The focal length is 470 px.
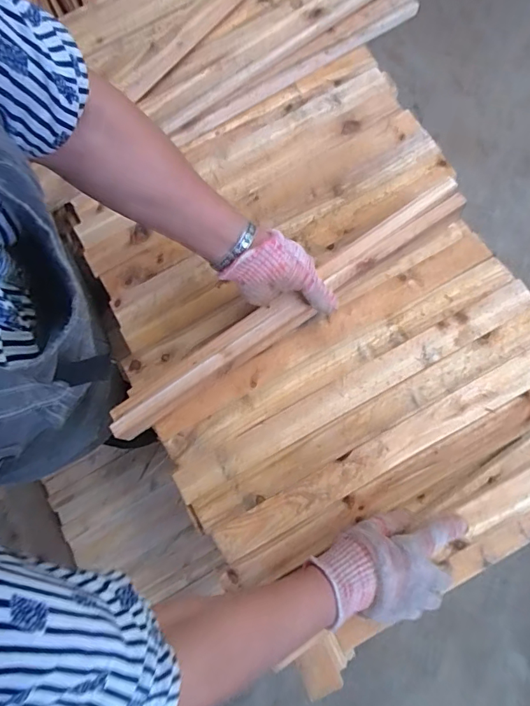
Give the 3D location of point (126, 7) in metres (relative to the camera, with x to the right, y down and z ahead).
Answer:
(-0.220, -0.548, 0.754)

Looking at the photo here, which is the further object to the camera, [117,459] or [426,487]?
[117,459]

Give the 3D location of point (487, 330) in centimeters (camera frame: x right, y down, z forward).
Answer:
(28.4, -2.9, 60.0)

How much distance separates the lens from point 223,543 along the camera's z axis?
1.828 feet

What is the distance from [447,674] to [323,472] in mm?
1948

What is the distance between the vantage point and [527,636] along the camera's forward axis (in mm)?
1932

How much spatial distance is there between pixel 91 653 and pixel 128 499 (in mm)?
1068

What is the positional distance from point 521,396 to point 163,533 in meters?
0.972

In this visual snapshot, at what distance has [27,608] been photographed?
24.5cm

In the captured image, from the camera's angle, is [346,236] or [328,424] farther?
[346,236]

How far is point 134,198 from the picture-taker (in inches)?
16.65

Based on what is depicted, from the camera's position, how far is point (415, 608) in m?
0.489

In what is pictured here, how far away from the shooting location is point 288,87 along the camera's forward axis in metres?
0.705

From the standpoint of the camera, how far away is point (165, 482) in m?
1.314

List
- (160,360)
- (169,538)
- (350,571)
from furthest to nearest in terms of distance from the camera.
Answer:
(169,538)
(160,360)
(350,571)

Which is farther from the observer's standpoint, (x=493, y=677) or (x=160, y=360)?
(x=493, y=677)

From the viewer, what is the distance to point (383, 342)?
60.6 centimetres

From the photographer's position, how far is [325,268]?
57.6 cm

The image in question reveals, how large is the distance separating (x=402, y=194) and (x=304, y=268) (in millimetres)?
240

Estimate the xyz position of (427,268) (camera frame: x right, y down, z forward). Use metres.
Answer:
(0.216, -0.112, 0.626)

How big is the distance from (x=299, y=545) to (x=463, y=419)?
0.820 feet

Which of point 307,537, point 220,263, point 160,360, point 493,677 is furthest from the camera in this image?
point 493,677

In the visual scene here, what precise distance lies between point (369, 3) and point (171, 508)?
1.176m
